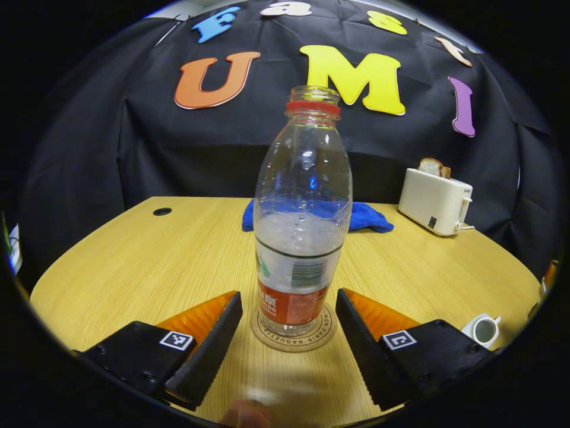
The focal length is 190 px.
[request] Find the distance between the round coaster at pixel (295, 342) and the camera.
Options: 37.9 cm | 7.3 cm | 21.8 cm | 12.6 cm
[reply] 12.6 cm
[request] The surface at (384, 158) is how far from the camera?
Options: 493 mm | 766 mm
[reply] 493 mm
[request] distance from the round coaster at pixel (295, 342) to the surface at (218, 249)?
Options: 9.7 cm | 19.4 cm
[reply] 19.4 cm
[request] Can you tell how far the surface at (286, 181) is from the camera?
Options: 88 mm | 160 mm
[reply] 88 mm
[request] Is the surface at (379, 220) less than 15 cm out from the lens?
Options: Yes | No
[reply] No
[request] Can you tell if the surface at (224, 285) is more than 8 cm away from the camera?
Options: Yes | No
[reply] Yes
